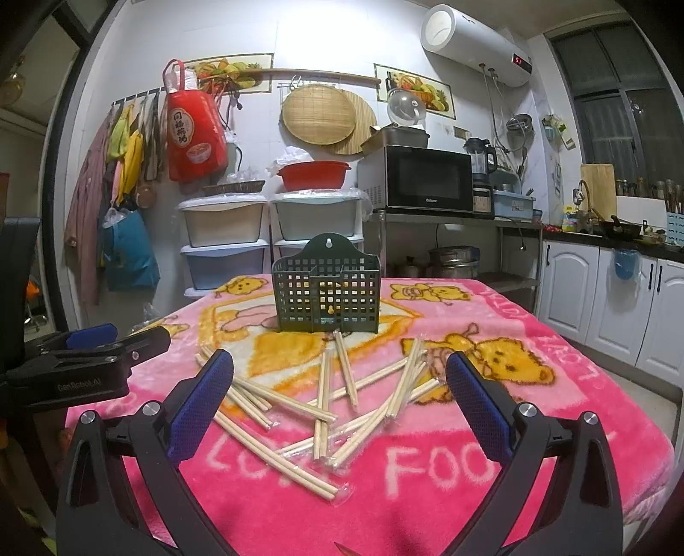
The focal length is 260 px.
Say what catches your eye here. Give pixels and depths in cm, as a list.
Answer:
- chopsticks [325,402]: 24.6 cm
- empty green holder [327,300]: 42.6 cm
- pink-blanketed counter [428,492]: 13.3 cm

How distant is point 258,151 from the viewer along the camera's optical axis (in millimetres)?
1133

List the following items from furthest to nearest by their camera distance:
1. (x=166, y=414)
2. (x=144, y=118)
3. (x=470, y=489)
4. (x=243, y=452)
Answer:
(x=144, y=118), (x=243, y=452), (x=470, y=489), (x=166, y=414)

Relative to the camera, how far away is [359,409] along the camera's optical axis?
0.241 meters

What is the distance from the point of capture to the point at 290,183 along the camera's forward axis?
0.978 meters

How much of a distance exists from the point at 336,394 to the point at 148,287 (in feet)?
3.812

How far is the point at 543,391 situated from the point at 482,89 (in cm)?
217.2

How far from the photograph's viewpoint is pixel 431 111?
1342mm

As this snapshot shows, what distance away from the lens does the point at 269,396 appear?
0.810 feet

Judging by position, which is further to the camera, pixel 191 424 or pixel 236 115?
pixel 236 115

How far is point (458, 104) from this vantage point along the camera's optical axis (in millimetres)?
1381

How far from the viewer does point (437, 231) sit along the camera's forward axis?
1.481 m

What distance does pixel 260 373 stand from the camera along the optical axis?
1.016ft

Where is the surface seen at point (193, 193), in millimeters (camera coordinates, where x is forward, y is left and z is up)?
(1052, 690, 412)

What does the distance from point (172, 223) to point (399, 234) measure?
1155 mm

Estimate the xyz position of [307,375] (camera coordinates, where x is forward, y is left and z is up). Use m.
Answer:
(0.309, 0.039, -0.116)

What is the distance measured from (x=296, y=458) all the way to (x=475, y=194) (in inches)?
51.46

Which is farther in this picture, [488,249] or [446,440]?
[488,249]
